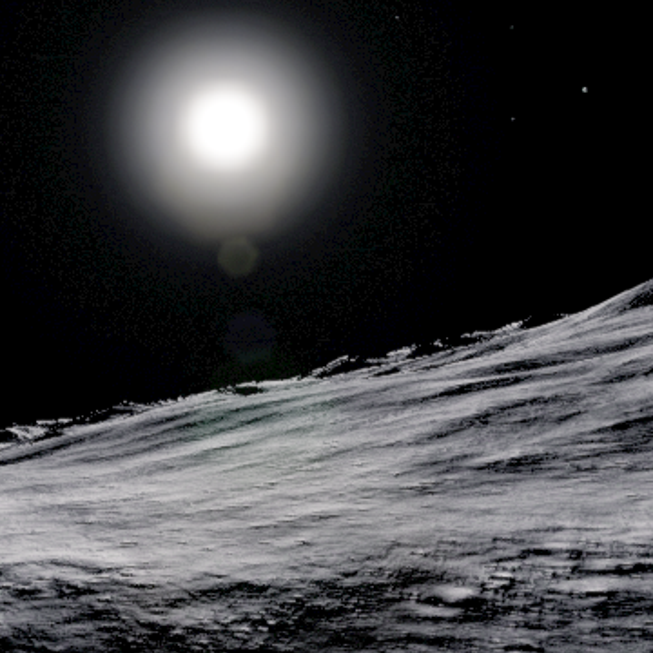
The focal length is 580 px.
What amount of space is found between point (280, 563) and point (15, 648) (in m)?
9.27

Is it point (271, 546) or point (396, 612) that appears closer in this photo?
point (396, 612)

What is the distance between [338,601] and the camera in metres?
18.4

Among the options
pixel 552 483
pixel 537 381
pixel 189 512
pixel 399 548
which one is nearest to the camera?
pixel 399 548

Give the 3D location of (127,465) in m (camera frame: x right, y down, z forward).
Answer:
(-23.22, 16.14, 65.02)

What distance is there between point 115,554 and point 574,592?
17712 millimetres

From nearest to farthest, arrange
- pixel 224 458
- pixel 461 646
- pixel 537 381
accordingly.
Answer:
pixel 461 646, pixel 224 458, pixel 537 381

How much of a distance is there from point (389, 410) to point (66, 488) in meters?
34.9

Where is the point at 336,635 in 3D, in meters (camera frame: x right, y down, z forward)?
(0.10, 8.36, 16.37)

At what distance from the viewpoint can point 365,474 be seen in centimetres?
3576

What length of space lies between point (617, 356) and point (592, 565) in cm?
5873

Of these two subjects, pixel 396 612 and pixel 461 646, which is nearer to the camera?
pixel 461 646

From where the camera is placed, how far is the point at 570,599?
1676 cm

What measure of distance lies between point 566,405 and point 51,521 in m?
37.3

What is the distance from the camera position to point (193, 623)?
17646mm

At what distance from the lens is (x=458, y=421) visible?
4924 centimetres

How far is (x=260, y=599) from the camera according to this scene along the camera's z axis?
19107 mm

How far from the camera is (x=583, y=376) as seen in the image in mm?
64461

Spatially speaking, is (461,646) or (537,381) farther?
(537,381)

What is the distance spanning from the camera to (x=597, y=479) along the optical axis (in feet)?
90.3

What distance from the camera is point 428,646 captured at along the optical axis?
605 inches

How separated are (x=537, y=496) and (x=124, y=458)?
59.9 m

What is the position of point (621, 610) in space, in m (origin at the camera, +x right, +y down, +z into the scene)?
(6.99, 6.94, 15.88)
